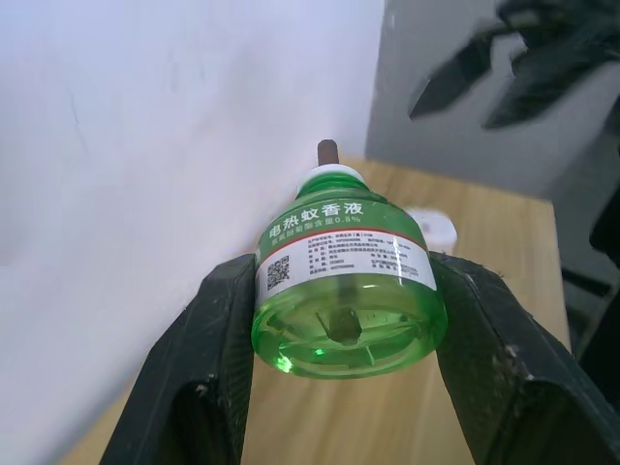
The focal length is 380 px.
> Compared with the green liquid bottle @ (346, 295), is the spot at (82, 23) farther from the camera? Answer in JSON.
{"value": true}
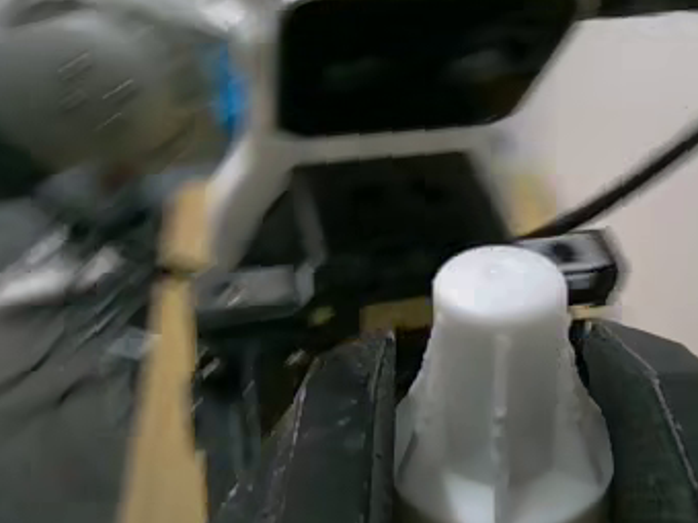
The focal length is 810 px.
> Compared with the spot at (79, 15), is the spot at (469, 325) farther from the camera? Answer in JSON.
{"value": false}
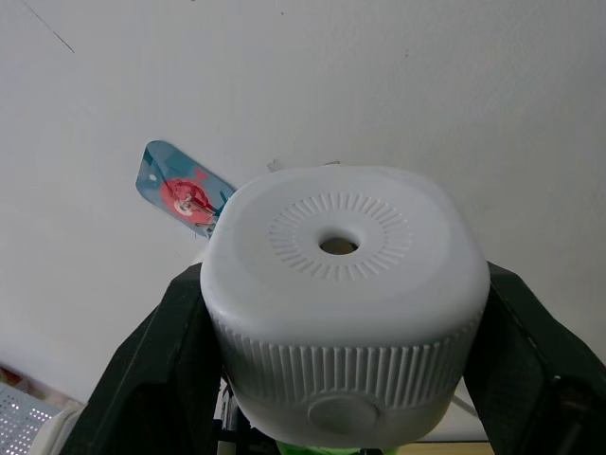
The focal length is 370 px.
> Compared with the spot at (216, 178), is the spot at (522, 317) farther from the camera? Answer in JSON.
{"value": false}
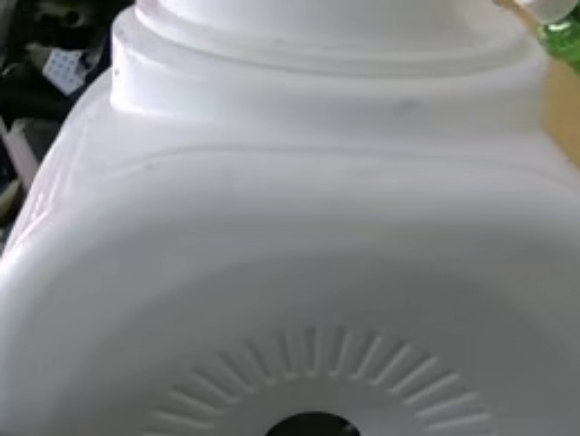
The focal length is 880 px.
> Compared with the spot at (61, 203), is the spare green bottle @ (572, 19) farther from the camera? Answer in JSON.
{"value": true}
